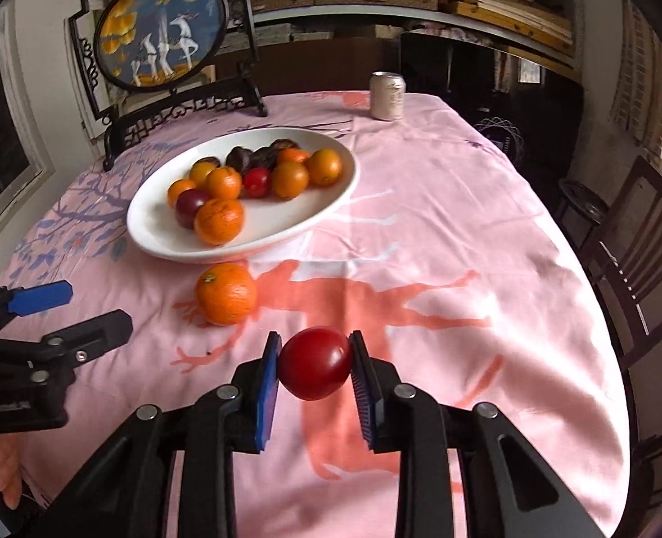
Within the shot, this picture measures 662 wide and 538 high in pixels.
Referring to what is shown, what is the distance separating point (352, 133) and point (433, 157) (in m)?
0.14

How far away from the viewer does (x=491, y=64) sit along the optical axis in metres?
1.64

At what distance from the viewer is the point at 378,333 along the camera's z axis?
17.5cm

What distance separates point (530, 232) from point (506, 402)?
17.7 cm

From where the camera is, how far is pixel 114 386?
0.479ft

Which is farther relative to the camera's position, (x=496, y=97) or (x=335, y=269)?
(x=496, y=97)

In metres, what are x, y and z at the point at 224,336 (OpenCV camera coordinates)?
(-0.074, 0.047, 0.180)

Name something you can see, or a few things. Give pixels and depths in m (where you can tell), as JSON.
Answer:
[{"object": "black stand", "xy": [164, 52]}, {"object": "red tomato", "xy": [315, 363], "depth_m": 0.099}, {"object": "white plate", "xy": [155, 241]}, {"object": "wooden chair", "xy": [636, 264]}, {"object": "drink can", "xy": [387, 95], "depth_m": 0.414}]

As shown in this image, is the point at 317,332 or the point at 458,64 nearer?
the point at 317,332

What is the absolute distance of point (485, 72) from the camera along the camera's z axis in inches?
69.19

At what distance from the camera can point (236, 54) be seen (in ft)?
3.11

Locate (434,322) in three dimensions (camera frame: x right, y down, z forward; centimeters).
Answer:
(6.9, 3.5, 17.4)

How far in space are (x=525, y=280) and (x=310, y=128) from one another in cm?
38.2

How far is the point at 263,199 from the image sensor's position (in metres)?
0.28

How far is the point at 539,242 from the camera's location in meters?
0.22

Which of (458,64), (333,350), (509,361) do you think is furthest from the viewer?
(458,64)

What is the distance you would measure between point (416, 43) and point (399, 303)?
3.50 m

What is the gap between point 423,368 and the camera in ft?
0.52
